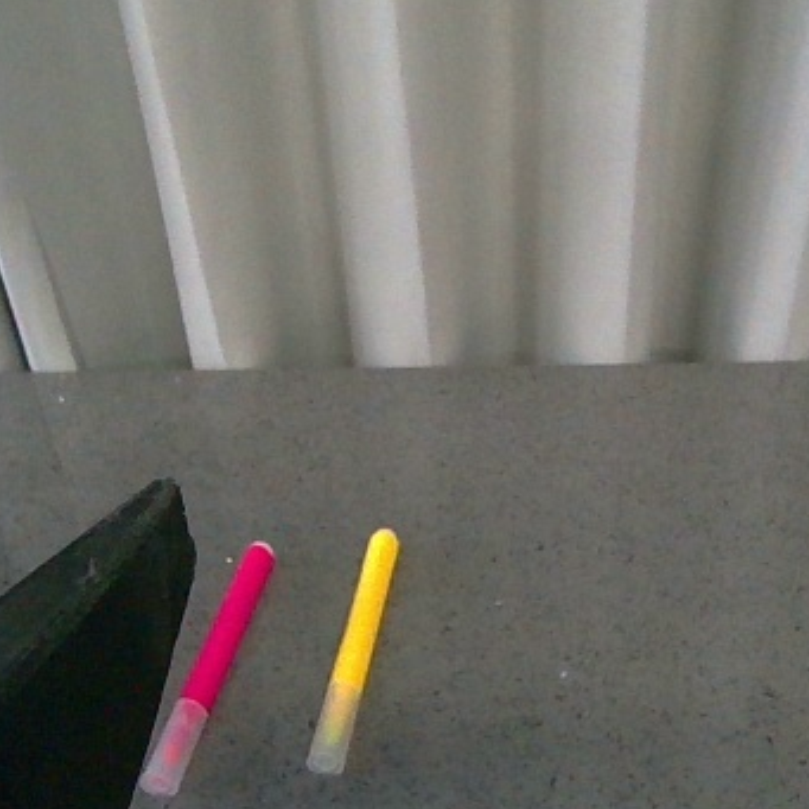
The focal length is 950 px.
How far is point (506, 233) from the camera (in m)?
0.68
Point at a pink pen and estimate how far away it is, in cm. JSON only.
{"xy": [214, 653], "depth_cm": 42.6}
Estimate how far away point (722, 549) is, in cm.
49.5
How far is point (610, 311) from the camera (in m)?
0.65
